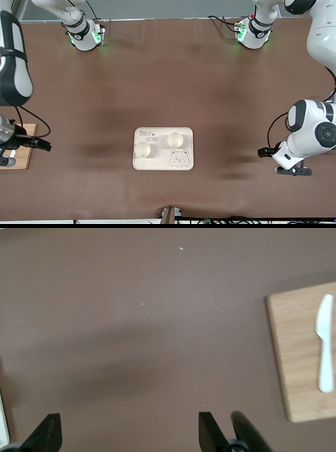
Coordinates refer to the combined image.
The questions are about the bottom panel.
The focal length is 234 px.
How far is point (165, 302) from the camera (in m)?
0.443
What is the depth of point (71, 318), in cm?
45.7
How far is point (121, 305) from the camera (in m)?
0.449
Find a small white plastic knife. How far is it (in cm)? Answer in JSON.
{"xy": [324, 343], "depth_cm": 41.1}
